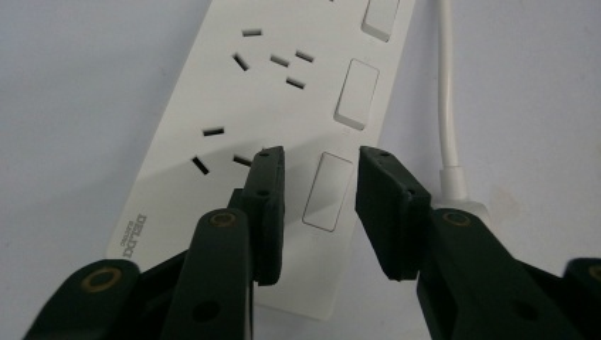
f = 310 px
Query: If you swept your eyes up from the bottom edge of the picture, which of the rocker switch or the strip would you come to first?
Result: The rocker switch
Query: Sweeping upward from the bottom border of the picture, would the rocker switch be reached before the strip?
Result: Yes
Query: In the camera image, which way should you move to go from the strip toward the rocker switch, left or right?
Result: Right
Query: If the frame were rotated by one half-turn, where would the rocker switch sit relative to the strip, left or right?
Result: Left
